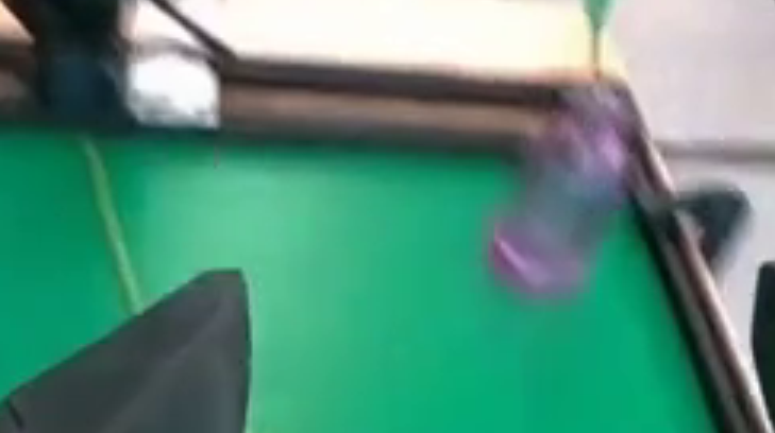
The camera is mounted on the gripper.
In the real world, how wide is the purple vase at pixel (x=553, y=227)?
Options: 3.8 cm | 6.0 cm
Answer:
6.0 cm
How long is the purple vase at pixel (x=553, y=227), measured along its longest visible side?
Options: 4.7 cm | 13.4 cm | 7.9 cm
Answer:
13.4 cm
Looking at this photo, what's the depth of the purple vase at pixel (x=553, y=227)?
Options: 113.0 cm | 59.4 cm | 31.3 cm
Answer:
59.4 cm
